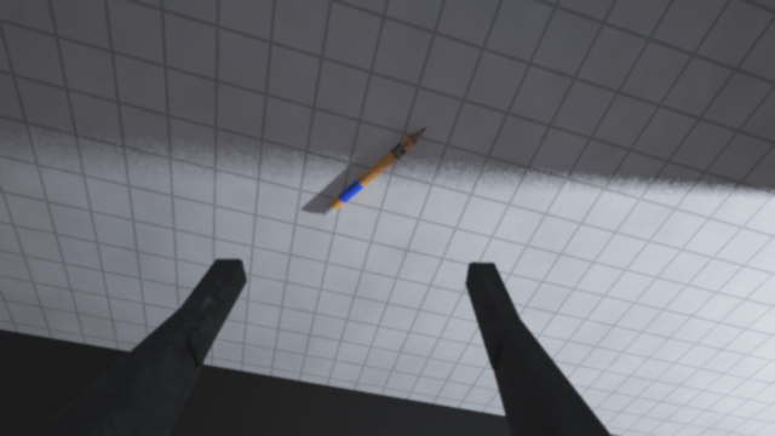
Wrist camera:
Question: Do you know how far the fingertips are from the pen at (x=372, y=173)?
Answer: Distance is 12.6 cm.

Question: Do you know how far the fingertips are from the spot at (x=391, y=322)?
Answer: Distance is 22.0 cm.

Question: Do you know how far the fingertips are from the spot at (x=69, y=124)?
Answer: Distance is 25.2 cm.

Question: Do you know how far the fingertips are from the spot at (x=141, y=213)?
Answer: Distance is 23.7 cm.

